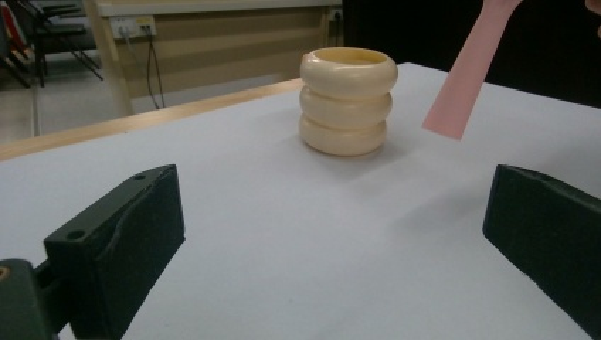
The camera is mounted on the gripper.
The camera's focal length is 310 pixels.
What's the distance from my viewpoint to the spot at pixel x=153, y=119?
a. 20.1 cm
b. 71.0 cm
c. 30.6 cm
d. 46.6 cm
d.
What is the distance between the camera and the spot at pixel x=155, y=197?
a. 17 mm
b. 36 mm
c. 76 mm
c.
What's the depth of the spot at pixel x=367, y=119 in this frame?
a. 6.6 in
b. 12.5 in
b.
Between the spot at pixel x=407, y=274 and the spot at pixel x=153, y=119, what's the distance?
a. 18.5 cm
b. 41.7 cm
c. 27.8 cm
b.
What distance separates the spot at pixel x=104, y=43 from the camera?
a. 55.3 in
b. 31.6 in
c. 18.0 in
a.
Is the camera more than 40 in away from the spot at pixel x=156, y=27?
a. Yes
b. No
a.
